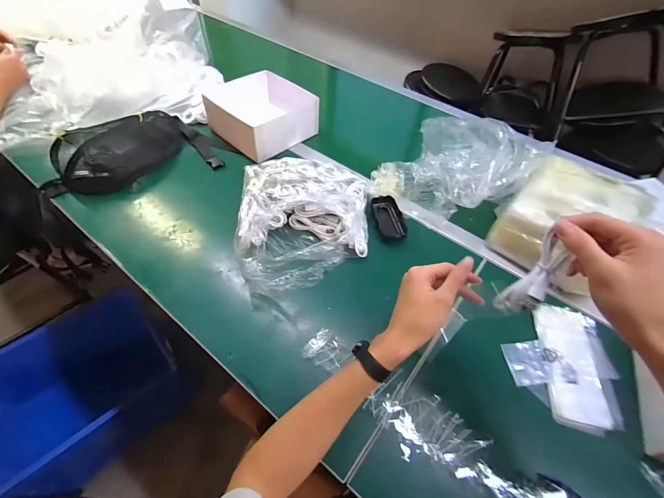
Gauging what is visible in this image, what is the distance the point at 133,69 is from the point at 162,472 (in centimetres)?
115.7

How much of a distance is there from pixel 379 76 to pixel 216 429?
1.99 metres

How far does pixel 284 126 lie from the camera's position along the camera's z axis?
747mm

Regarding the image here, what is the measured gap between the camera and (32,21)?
101.0 centimetres

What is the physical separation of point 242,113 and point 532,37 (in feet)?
4.14

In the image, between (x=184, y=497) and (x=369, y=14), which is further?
(x=369, y=14)

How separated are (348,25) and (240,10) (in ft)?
2.06

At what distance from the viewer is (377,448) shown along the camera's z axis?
424 mm

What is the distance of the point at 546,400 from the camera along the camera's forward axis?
0.46m

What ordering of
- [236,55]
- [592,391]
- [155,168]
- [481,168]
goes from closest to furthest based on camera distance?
[592,391] → [481,168] → [155,168] → [236,55]

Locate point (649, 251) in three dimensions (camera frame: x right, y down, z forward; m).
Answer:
(0.267, 0.002, 0.273)

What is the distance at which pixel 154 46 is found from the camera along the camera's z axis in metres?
0.91

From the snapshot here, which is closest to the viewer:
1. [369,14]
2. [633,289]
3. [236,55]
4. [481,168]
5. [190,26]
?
[633,289]

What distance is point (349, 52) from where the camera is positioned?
2025 mm

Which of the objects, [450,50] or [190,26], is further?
[450,50]

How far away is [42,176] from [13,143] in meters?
0.11

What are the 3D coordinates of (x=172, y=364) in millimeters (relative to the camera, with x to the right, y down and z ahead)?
(-506, 367, 1032)

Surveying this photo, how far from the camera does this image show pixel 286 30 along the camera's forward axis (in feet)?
6.84

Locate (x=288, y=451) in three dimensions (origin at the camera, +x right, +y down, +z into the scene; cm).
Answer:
(-5.0, 23.5, 37.7)

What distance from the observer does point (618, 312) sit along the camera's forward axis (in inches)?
10.93

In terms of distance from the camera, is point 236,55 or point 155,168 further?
point 236,55

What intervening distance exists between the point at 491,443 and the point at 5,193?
1.41 m

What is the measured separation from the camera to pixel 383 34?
1.85m
